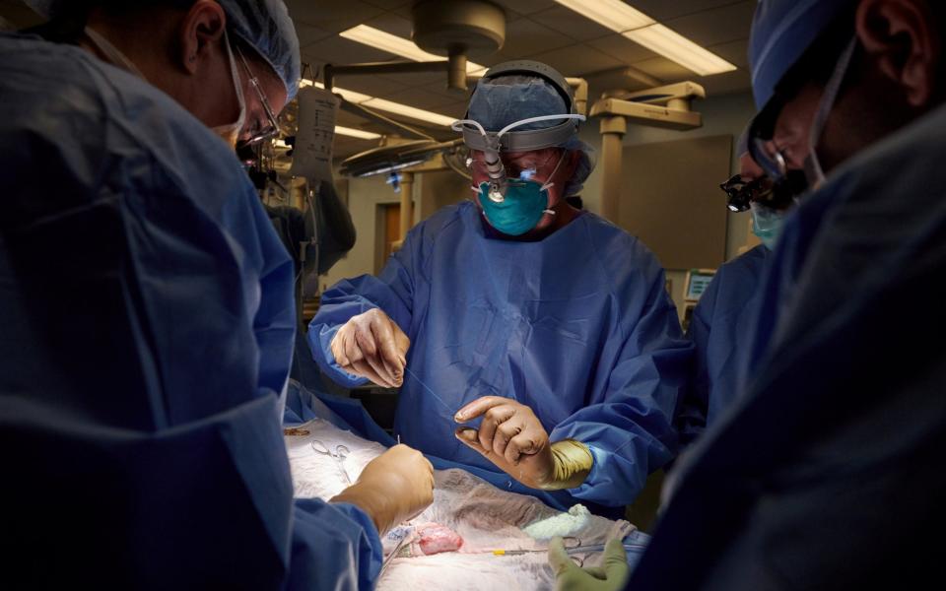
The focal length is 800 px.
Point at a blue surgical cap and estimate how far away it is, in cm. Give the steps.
Position in the image: (525, 105)
Endpoints: (480, 79), (593, 164)
Size in the image = sqrt((593 - 480)**2 + (164 - 79)**2) = 141 px
True size ~ 24.8 cm
Distance = focal length * true size / size in the image = 800 * 24.8 / 141 = 140.7 cm
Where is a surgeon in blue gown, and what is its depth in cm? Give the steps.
Position in the image: (521, 322)
Endpoints: (478, 86), (569, 503)
Size in the image = sqrt((569 - 478)**2 + (503 - 86)**2) = 427 px
True size ~ 74.8 cm
Distance = focal length * true size / size in the image = 800 * 74.8 / 427 = 140.1 cm
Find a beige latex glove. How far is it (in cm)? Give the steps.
Position in the image: (523, 444)
Endpoints: (459, 410), (583, 479)
Size in the image = sqrt((583 - 459)**2 + (479 - 410)**2) = 142 px
True size ~ 20.7 cm
Distance = focal length * true size / size in the image = 800 * 20.7 / 142 = 116.6 cm
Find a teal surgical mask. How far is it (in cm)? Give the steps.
Position in the image: (517, 203)
Endpoints: (486, 219), (564, 158)
Size in the image = sqrt((564 - 486)**2 + (219 - 158)**2) = 99 px
True size ~ 17.8 cm
Distance = focal length * true size / size in the image = 800 * 17.8 / 99 = 143.8 cm
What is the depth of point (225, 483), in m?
0.667
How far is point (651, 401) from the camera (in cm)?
125.0
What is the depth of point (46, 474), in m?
0.630
